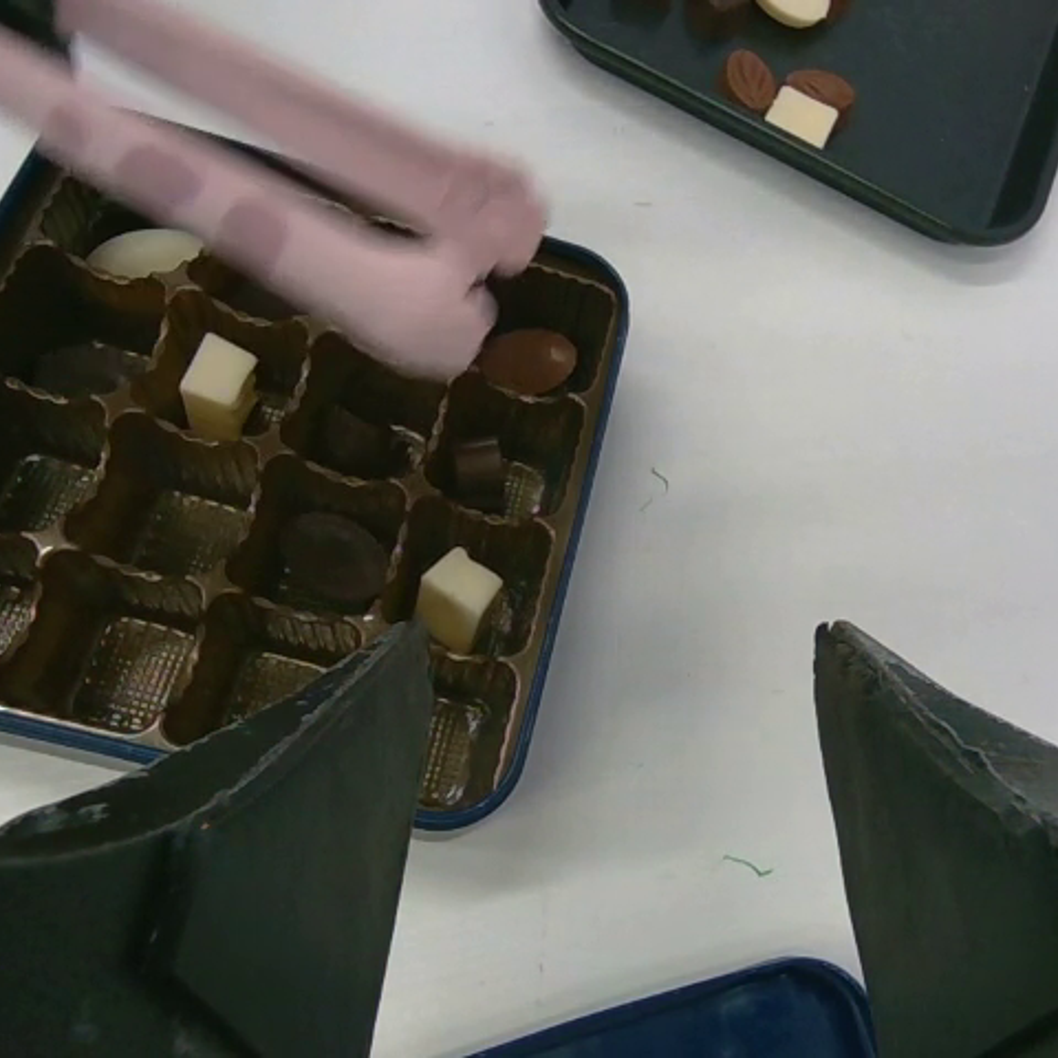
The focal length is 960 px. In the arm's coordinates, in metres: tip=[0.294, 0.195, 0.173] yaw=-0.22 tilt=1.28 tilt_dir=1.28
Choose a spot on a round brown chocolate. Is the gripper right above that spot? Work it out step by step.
Round brown chocolate: at (333, 552)
Going straight down, the gripper lands at: (526, 747)
Error right in the image: about -0.057 m
Error up in the image: about 0.063 m
Image right, in the arm's axes = (cos(yaw), sin(yaw)) = (cos(-0.22), sin(-0.22)) = (0.976, -0.218)
Image up, in the arm's axes = (-sin(yaw), cos(yaw)) = (0.218, 0.976)
Move = error right * image right + error up * image up = -0.057 * (0.976, -0.218) + 0.063 * (0.218, 0.976) = (-0.042, 0.074) m
New position = tip + move = (0.294, 0.195) + (-0.042, 0.074) = (0.252, 0.269) m
Length of the move = sqrt((-0.042)^2 + 0.074^2) = 0.085 m
Lined up (within 0.02 m)? 0.085 >= 0.02, so no
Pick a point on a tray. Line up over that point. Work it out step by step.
Tray: at (1, 483)
Going straight down, the gripper lands at: (526, 747)
Error right in the image: about -0.157 m
Error up in the image: about 0.080 m
Image right, in the arm's axes = (cos(yaw), sin(yaw)) = (cos(-0.22), sin(-0.22)) = (0.976, -0.218)
Image up, in the arm's axes = (-sin(yaw), cos(yaw)) = (0.218, 0.976)
Move = error right * image right + error up * image up = -0.157 * (0.976, -0.218) + 0.080 * (0.218, 0.976) = (-0.136, 0.112) m
New position = tip + move = (0.294, 0.195) + (-0.136, 0.112) = (0.158, 0.307) m
Length of the move = sqrt((-0.136)^2 + 0.112^2) = 0.176 m
Already lined up (within 0.02 m)? 0.176 >= 0.02, so no
